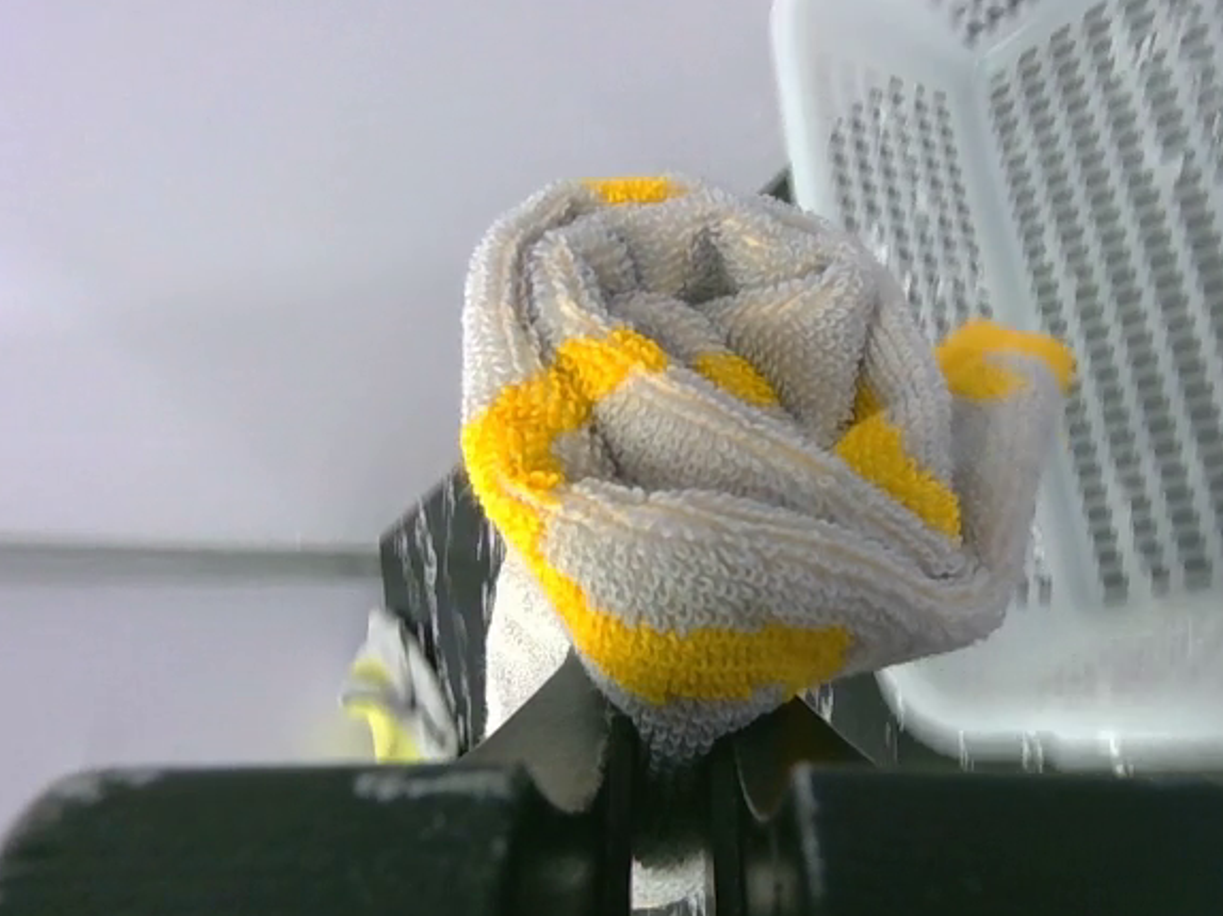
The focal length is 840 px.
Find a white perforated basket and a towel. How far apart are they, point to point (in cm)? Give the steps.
White perforated basket: pixel (1117, 171), depth ≈ 34.9 cm
Towel: pixel (757, 491), depth ≈ 8.6 cm
Difference in the image plane ≈ 22.5 cm
Depth difference = 34.9 - 8.6 = 26.3 cm
Distance = √(difference in the image plane² + depth difference²) = √(22.5² + 26.3²) = 34.6 cm
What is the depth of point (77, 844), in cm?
3.2
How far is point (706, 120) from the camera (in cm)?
46.3
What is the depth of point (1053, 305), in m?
0.367
